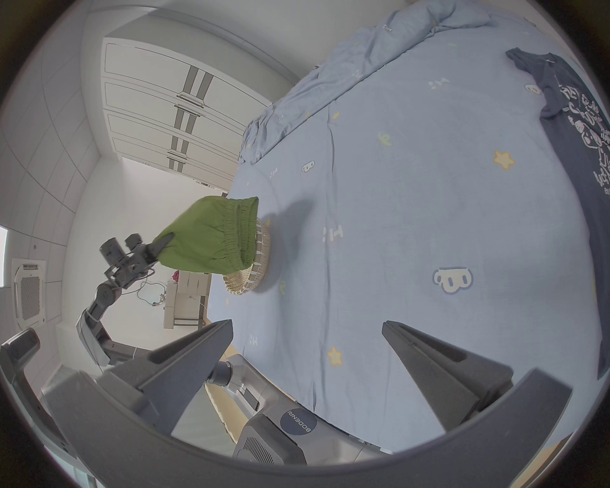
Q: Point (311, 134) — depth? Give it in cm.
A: 50.3 cm.
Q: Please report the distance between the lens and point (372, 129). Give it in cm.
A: 31.6 cm.
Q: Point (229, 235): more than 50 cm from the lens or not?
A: No.
